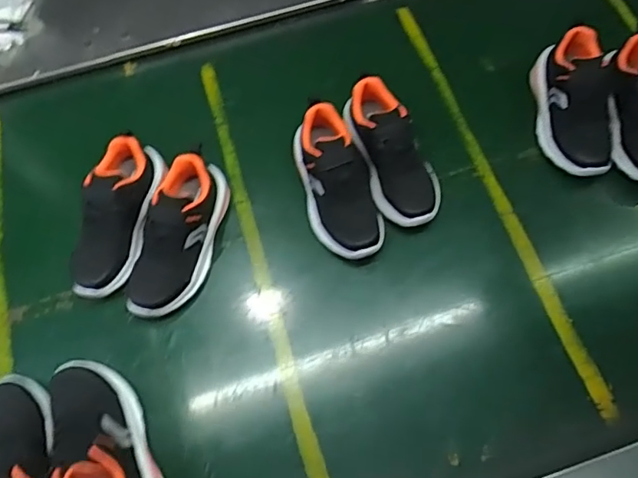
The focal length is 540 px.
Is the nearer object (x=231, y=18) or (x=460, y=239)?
(x=460, y=239)

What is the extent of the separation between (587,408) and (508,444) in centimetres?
10.9

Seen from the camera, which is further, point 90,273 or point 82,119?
point 82,119

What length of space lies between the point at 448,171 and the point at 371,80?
0.174 meters

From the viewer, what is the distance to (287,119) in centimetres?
85.4

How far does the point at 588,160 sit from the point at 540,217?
0.138 meters

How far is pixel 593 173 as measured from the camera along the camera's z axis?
0.769 m

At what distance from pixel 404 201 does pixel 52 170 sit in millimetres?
552

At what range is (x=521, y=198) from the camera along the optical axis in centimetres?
88.6

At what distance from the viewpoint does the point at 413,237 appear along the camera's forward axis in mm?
763

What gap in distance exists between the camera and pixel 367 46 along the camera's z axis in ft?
2.872

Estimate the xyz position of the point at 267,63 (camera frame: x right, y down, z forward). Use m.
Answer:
(-0.085, -0.286, 0.888)

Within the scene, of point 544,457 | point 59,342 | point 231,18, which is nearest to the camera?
point 544,457

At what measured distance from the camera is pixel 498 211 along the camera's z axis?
777 millimetres

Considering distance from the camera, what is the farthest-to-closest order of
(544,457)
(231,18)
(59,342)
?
(231,18) > (59,342) > (544,457)

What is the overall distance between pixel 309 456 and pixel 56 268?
18.39 inches

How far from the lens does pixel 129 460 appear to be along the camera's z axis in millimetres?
606

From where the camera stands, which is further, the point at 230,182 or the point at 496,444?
the point at 230,182

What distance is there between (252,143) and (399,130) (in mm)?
250

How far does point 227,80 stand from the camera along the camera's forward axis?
88.7cm

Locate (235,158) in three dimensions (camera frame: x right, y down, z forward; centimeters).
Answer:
(-12.8, -12.2, 83.0)

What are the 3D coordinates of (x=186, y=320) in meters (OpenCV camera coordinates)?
(-0.176, 0.108, 0.721)

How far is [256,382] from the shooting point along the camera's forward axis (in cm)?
68.4
